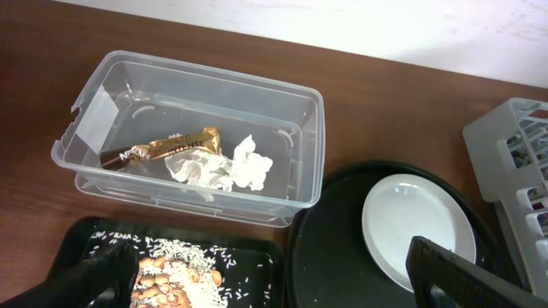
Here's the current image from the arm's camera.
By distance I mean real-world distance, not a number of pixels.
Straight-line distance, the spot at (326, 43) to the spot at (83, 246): 58 centimetres.
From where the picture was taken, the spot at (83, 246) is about 36 centimetres away.
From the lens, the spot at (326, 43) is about 62 centimetres away.
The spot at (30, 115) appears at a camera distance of 44 centimetres.
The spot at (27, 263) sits 34 centimetres from the camera.
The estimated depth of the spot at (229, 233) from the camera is 40 centimetres.
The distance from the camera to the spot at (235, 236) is 39 centimetres.
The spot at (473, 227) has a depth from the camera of 47 centimetres.
